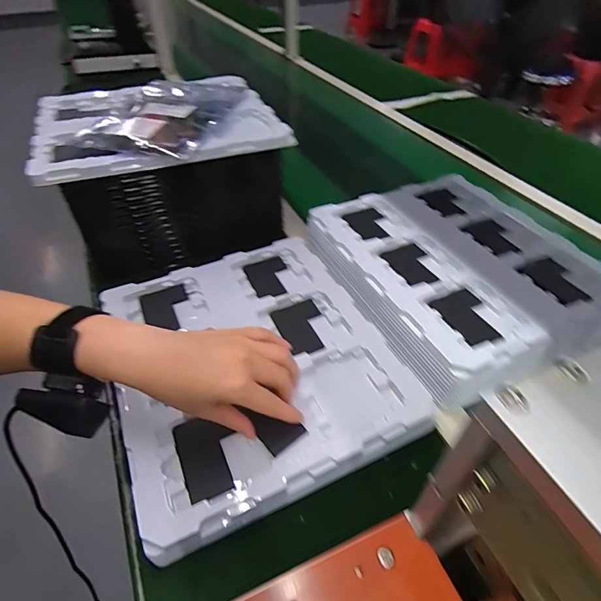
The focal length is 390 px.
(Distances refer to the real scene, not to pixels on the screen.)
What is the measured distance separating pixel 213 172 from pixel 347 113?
0.659m

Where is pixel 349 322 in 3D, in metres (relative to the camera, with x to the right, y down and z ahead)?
(0.057, 0.025, 0.455)

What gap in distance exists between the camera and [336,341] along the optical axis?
439 mm

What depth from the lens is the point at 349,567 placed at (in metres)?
0.220

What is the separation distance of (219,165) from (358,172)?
692 millimetres

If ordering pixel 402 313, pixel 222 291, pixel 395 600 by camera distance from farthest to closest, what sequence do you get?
1. pixel 222 291
2. pixel 402 313
3. pixel 395 600

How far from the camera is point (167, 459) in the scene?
1.140ft

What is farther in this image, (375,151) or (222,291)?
(375,151)

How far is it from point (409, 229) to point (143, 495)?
1.414 feet

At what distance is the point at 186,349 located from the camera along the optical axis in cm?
30.2

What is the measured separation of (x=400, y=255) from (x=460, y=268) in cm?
7.6

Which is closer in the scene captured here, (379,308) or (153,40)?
(379,308)

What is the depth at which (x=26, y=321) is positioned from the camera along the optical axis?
31.3 centimetres

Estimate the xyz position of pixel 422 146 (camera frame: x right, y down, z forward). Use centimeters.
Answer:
(32.8, -41.6, 106.0)

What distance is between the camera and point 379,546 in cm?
22.8

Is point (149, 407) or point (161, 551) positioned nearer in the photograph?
point (161, 551)

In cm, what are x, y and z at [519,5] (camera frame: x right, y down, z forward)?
(57.4, -77.5, 103.5)

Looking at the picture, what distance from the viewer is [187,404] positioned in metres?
0.314

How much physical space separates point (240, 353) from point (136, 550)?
0.186 metres

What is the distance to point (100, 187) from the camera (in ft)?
1.507

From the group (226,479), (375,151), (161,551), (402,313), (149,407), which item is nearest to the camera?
(161,551)

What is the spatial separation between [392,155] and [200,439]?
0.954 metres

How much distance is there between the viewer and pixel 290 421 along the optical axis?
348mm
